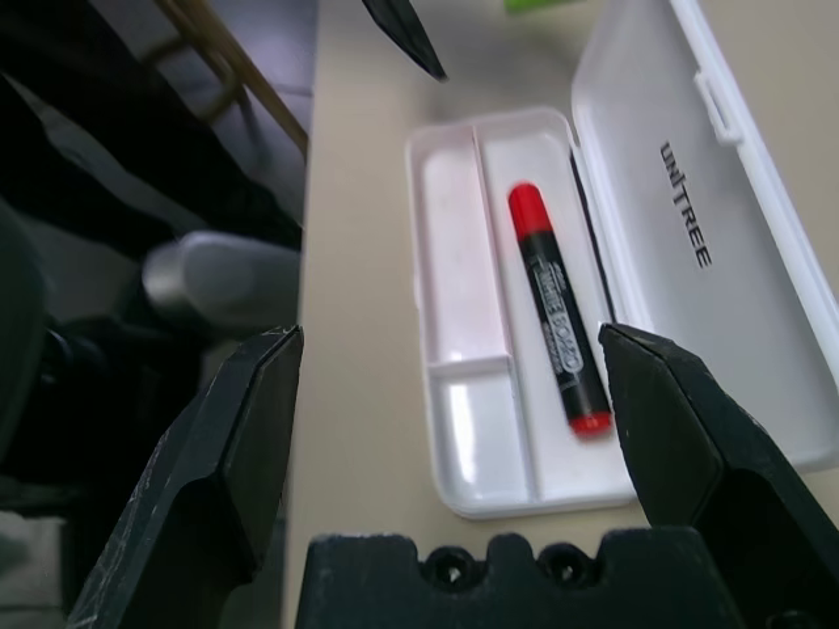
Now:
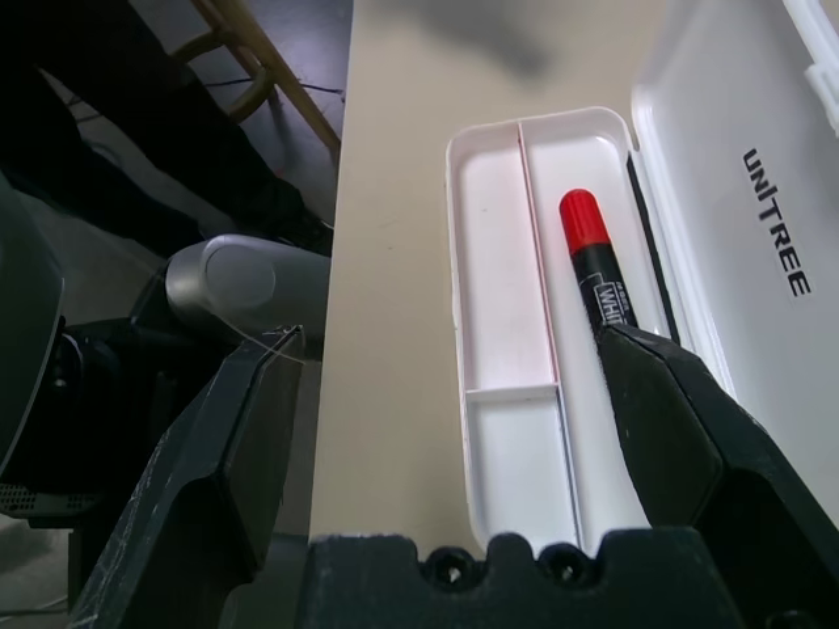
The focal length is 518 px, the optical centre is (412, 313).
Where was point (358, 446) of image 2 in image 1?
[333, 419]
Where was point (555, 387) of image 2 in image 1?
[507, 358]
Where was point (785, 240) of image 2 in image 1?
[693, 220]
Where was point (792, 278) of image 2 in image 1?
[698, 252]
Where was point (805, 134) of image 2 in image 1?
[701, 129]
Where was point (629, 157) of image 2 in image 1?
[571, 152]
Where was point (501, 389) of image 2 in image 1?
[459, 362]
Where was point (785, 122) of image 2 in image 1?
[687, 119]
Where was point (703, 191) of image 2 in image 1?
[631, 181]
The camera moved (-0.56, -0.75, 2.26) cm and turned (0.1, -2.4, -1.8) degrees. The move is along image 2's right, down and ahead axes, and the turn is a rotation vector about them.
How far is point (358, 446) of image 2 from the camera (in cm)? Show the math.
In image 1: (333, 419)
Lens distortion: small
With the camera's turn undone = (333, 419) rotated by (-0.1, 2.4, 1.8) degrees = (352, 417)
Disparity in y = 417 - 446 = -29 px
Pixels from centre = 417 - 313 = 104 px
Depth = (focal length · move down - pixels from centre · move ahead) / disparity = (518 · (-0.75) - 104 · 2.26) / (-29) = (-388.5 - 235.04) / (-29) = -623.54 / (-29) = 21.5 cm
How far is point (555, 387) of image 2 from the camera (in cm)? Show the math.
In image 1: (507, 358)
Lens distortion: small
With the camera's turn undone = (507, 358) rotated by (-0.1, 2.4, 1.8) degrees = (528, 363)
Disparity in x = 528 - 555 = -27 px
Pixels from centre = 528 - 412 = 116 px
Depth = (focal length · move right - pixels from centre · move ahead) / disparity = (518 · (-0.56) - 116 · 2.26) / (-27) = (-290.08 - 262.16) / (-27) = -552.24 / (-27) = 20.5 cm
